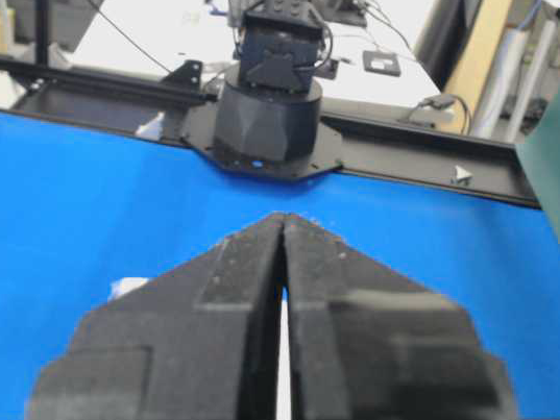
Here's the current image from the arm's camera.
The distance from the surface at 467,223 to the surface at 536,206 is 11.3 centimeters.
The distance from the surface at 310,16 to the surface at 359,199 is 20.6 centimeters.
The distance from the surface at 84,145 to the surface at 218,172 is 16.3 centimeters.
The distance from the camera to the surface at 84,145 is 79.3 centimeters.
In camera coordinates, the surface at 310,16 has a depth of 68.0 centimeters.
